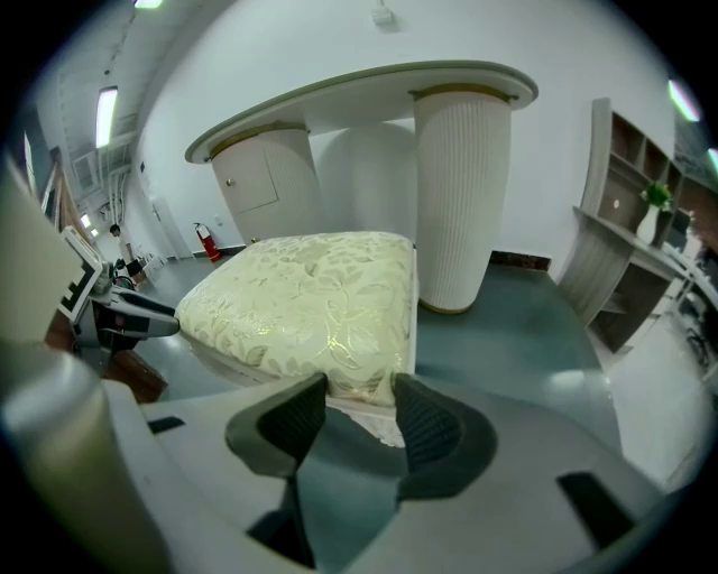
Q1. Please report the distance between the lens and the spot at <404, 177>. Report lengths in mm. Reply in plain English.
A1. Relative to the camera, the spot at <404, 177> sits at a depth of 729 mm.

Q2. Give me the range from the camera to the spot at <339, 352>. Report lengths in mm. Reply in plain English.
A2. From the lens, the spot at <339, 352> is about 108 mm away.

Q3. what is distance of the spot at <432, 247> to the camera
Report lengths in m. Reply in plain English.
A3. The spot at <432, 247> is at a depth of 0.51 m.

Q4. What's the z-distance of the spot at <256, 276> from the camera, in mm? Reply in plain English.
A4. From where the picture was taken, the spot at <256, 276> is about 167 mm away.

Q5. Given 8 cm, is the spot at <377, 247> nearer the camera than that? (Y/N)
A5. N

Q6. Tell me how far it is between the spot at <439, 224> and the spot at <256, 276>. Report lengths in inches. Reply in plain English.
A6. The real-world distance between the spot at <439, 224> and the spot at <256, 276> is approximately 19 in.

